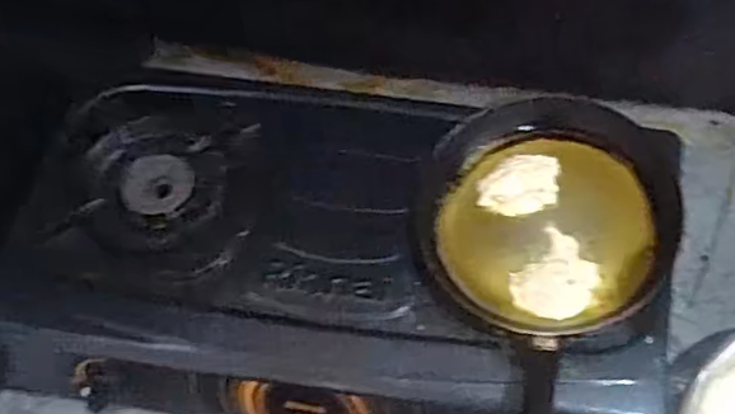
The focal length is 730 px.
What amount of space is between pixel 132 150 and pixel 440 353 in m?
0.401

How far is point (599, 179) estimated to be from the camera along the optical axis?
27.24 inches

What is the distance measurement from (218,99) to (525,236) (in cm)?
36.9

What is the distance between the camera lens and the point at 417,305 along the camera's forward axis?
0.723 meters

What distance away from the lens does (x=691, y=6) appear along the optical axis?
35.76 inches

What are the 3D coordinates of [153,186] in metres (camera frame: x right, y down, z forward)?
(-0.216, -0.017, 0.846)

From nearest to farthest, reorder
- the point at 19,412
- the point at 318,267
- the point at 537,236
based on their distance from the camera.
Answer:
the point at 537,236 → the point at 318,267 → the point at 19,412

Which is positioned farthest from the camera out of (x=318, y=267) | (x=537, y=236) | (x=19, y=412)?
(x=19, y=412)

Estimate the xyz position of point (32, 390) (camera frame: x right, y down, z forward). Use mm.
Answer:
(-354, 207, 875)

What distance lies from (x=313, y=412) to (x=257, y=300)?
129 mm

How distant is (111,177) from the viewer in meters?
0.846

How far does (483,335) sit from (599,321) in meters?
0.117

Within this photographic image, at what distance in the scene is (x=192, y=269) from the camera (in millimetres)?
809

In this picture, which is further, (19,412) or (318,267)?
(19,412)

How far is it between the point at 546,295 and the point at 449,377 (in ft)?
0.409

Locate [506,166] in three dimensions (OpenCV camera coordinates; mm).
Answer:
(144, -40, 730)

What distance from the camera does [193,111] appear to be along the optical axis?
853 millimetres

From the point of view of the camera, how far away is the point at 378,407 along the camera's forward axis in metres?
0.711

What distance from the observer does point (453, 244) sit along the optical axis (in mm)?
715

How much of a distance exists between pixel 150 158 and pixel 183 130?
0.045 meters

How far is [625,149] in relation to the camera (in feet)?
2.285

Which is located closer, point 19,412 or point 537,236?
point 537,236
